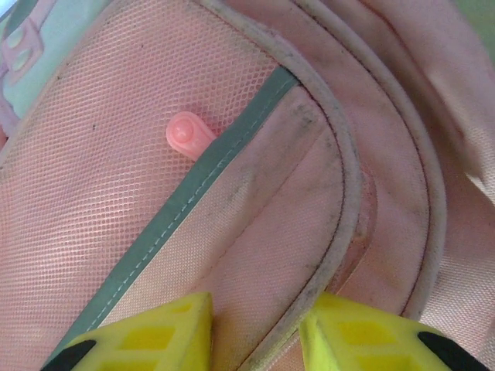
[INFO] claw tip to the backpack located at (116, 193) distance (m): 0.061
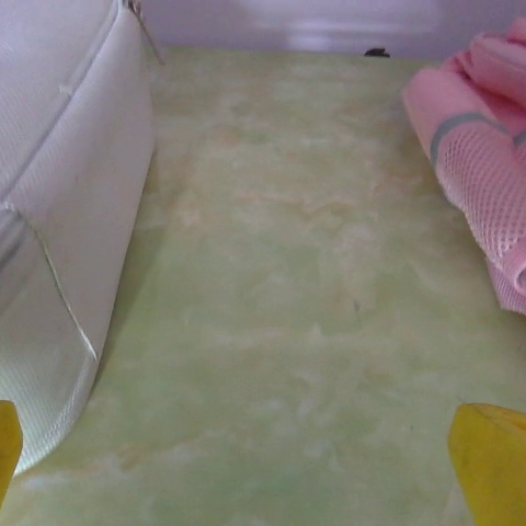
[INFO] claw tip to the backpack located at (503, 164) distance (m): 0.187
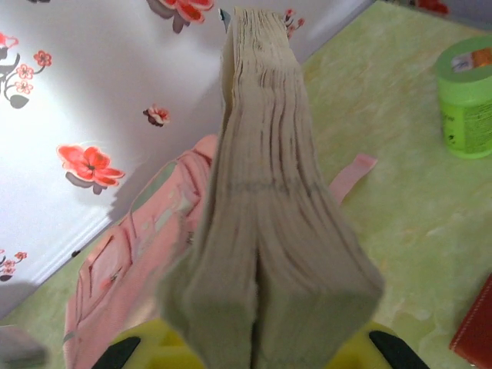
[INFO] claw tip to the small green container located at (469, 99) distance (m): 0.244
